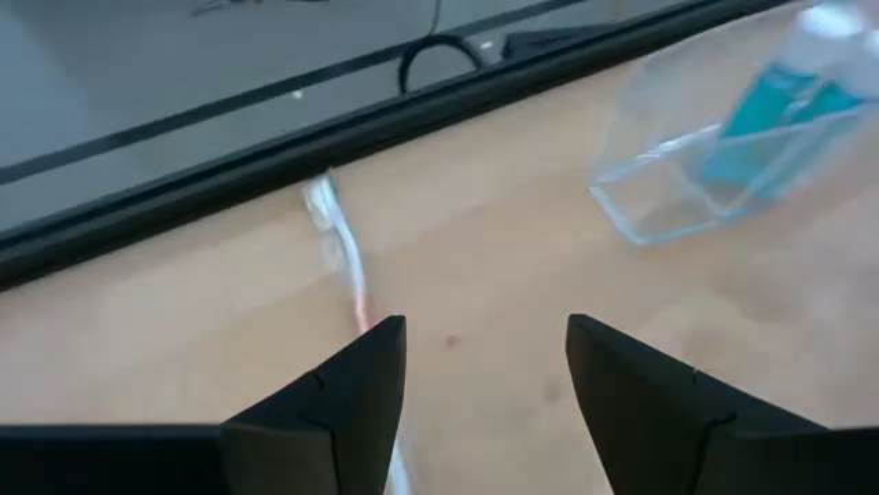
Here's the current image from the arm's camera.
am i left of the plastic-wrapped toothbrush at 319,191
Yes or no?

No.

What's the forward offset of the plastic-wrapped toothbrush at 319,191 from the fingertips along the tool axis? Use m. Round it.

Around 0.14 m.

